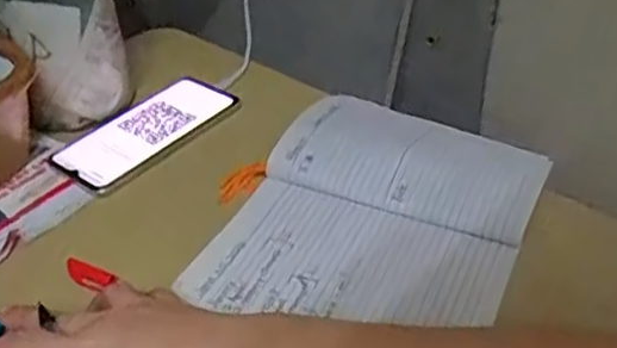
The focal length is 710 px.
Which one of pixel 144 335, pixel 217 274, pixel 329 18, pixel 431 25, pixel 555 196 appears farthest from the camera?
pixel 329 18

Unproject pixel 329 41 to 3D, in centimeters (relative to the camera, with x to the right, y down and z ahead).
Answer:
(3.9, -25.0, 134.3)

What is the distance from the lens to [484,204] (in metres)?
0.514

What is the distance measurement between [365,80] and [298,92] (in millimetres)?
693

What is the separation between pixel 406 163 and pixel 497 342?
192mm

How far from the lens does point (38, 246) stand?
0.512 metres

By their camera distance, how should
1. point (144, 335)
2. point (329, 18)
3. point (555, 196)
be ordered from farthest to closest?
1. point (329, 18)
2. point (555, 196)
3. point (144, 335)

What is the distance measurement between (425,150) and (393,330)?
8.45 inches

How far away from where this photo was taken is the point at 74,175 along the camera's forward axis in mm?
564

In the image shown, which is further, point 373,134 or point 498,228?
point 373,134

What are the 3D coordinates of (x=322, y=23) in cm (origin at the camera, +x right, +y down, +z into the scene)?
(2.5, -27.7, 130.8)

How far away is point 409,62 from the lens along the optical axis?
1.214 m

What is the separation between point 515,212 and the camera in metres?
0.504

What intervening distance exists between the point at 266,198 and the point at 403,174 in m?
0.103

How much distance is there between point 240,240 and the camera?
49.9 centimetres

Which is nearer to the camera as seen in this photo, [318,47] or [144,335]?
[144,335]

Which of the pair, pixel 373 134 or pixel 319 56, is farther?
pixel 319 56

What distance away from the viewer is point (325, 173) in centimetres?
53.0

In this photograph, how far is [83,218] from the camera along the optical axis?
53.1 cm

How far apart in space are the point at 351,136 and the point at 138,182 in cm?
16.9

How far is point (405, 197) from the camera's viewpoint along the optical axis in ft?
1.672

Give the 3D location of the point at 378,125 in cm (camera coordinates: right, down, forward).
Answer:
(5.7, -3.9, 58.1)

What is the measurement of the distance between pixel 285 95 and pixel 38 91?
220 millimetres
